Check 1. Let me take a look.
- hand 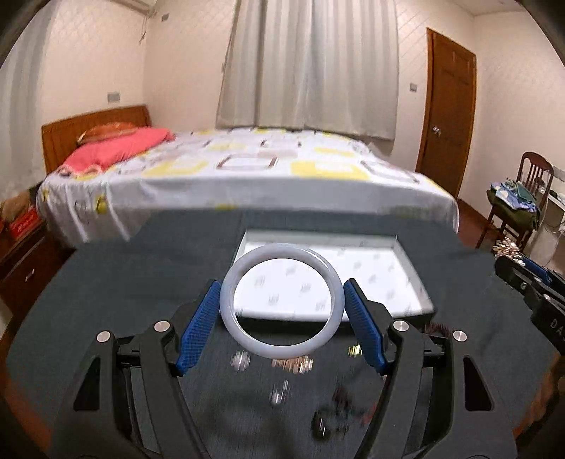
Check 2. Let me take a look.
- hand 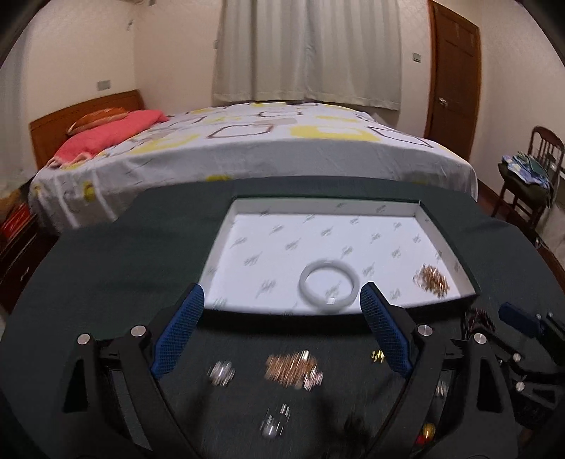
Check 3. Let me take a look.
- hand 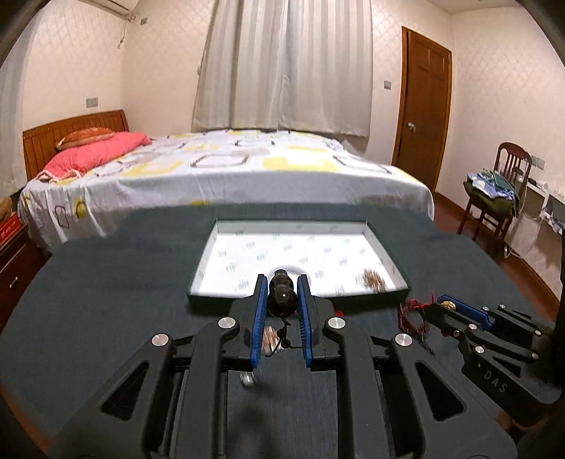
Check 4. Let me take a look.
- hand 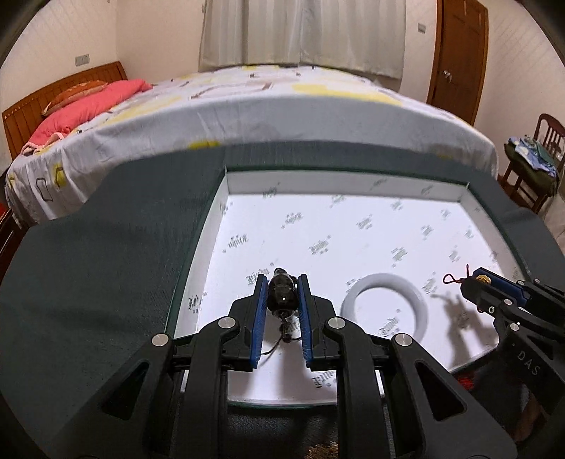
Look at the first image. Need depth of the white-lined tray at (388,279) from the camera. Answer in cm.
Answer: 36.3 centimeters from the camera.
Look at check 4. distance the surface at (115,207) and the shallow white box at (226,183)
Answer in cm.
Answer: Around 17.4 centimeters.
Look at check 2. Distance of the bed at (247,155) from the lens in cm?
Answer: Estimated at 53.3 centimeters.
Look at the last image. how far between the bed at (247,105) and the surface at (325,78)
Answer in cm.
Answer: Estimated: 52.0 centimeters.
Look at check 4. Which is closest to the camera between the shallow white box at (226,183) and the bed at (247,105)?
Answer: It looks like the shallow white box is nearer.
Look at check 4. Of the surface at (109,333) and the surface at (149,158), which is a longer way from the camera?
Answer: The surface at (149,158) sits farther back.
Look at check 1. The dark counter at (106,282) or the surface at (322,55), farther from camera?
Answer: The surface at (322,55) is further away.
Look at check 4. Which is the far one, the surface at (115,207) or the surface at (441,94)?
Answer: Farther: the surface at (441,94)
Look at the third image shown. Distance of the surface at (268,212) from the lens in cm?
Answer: The surface at (268,212) sits about 58.4 centimeters away.
